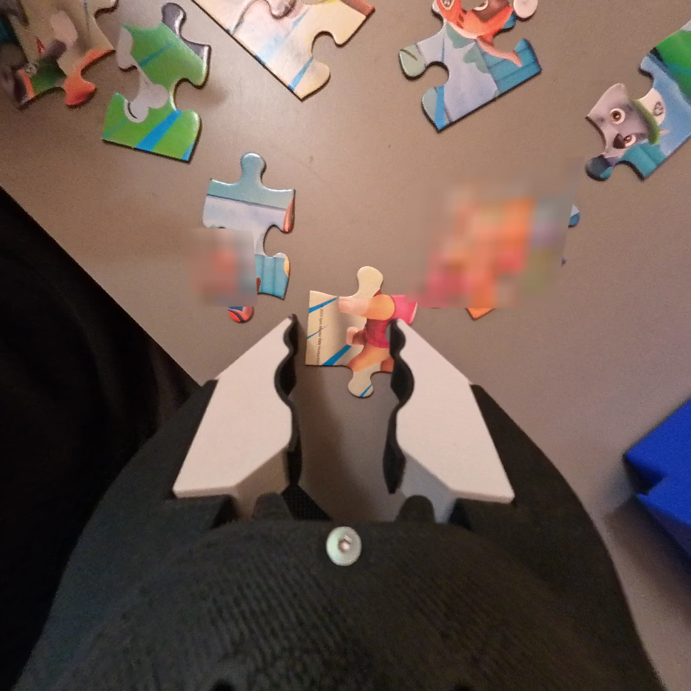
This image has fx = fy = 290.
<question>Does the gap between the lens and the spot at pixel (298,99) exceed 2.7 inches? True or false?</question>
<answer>true</answer>
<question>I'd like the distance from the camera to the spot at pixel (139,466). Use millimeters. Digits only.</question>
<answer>66</answer>
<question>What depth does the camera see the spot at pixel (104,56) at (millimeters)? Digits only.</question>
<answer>147</answer>
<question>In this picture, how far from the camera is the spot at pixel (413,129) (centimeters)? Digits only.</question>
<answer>15.0</answer>
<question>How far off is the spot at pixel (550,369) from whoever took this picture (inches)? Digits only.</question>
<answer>6.2</answer>
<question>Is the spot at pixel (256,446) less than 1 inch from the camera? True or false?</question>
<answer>false</answer>
